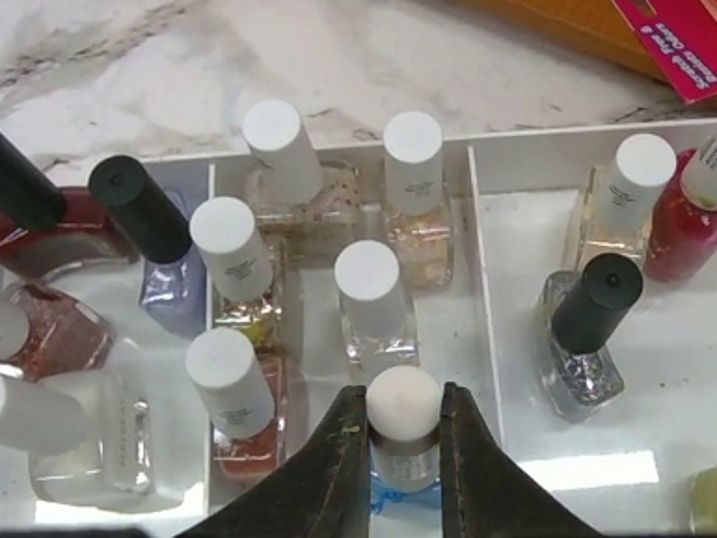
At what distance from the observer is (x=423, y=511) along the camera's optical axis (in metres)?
0.21

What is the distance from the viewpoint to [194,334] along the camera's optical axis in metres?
0.23

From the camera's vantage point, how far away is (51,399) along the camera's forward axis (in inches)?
7.26

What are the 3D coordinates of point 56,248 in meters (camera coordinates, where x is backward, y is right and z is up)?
(-0.238, -0.093, 0.006)

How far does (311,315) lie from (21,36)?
165mm

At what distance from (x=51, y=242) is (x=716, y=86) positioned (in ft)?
0.72

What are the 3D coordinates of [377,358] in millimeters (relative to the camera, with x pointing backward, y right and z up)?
(-201, 5, -25)

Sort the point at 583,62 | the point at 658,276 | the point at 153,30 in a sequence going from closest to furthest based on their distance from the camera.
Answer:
the point at 658,276 < the point at 583,62 < the point at 153,30

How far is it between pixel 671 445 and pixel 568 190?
0.306ft

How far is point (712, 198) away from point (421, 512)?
0.12m

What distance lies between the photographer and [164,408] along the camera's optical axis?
9.29 inches

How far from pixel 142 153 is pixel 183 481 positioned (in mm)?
119

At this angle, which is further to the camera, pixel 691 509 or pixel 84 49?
pixel 84 49

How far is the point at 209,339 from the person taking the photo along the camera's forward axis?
170 mm

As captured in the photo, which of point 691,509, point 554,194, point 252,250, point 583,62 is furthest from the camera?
point 583,62

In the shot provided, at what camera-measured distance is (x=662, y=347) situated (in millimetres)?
228

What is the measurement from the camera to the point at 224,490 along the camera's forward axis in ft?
0.66

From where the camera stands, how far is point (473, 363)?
23.2cm

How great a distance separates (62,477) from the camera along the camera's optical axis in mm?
196

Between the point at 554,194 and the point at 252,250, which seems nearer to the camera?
the point at 252,250

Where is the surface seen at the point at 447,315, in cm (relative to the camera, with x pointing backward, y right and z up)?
(-23.9, 3.0, -1.5)
